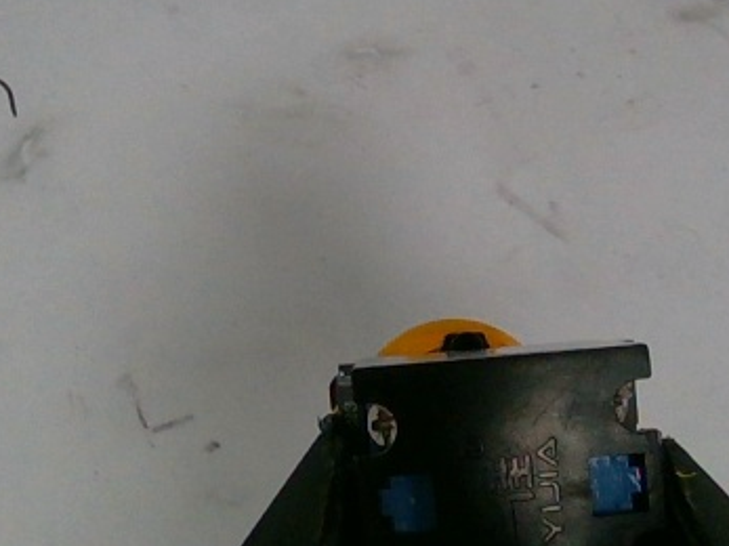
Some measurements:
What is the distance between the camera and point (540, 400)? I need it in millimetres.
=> About 88 millimetres
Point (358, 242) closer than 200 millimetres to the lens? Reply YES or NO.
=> NO
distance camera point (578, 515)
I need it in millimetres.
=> About 86 millimetres
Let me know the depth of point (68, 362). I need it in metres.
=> About 0.356 metres
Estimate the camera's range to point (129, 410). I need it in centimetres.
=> About 34.7 centimetres
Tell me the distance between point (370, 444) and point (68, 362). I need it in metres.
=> About 0.295 metres
